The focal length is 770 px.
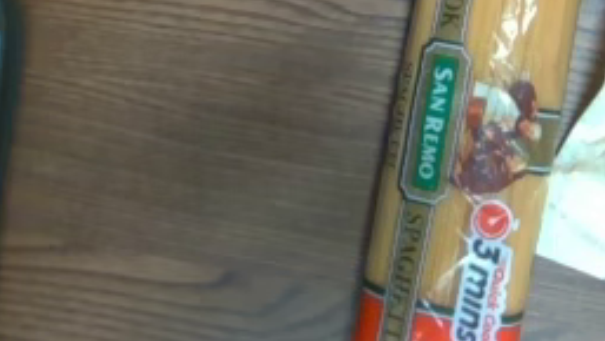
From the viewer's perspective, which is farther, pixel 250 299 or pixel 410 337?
pixel 250 299

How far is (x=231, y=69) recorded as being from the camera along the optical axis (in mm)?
419

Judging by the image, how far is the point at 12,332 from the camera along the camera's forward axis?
0.46 meters

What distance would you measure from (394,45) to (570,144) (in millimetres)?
105

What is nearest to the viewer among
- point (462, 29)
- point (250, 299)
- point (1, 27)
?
point (462, 29)

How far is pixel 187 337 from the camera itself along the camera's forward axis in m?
0.45

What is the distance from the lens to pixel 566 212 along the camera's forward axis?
39.0cm

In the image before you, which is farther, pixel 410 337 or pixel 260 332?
pixel 260 332

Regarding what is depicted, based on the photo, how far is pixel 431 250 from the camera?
0.38 meters

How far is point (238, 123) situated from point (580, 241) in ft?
0.63

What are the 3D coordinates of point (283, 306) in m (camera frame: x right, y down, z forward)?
(-0.009, 0.074, 0.433)

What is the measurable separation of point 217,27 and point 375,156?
111mm

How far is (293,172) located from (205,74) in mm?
72

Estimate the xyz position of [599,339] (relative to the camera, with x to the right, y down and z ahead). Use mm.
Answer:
(157, 89, 406)

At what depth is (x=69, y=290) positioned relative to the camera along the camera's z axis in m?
0.45

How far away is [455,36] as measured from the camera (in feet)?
1.19

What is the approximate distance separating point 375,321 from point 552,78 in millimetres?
149

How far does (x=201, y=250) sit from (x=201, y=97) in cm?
8.5

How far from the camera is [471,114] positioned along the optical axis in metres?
0.36

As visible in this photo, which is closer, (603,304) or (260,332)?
(603,304)

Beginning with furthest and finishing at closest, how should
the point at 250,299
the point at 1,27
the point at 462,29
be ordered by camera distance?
the point at 250,299
the point at 1,27
the point at 462,29

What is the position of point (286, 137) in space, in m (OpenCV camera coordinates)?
(-0.008, -0.019, 0.420)

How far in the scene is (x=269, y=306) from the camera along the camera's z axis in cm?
43.4
